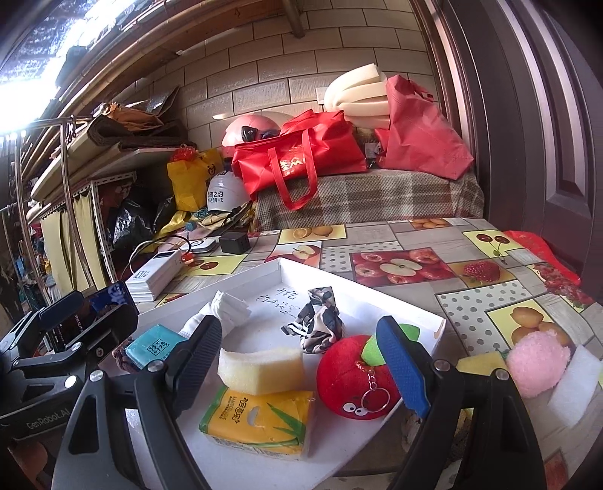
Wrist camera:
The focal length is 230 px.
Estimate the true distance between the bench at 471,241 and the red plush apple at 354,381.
~42.0 cm

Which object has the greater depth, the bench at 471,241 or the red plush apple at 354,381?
The bench is the more distant one.

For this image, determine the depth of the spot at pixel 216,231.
About 79.5 cm from the camera.

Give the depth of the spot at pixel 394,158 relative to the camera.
Looks like 61.8 cm.

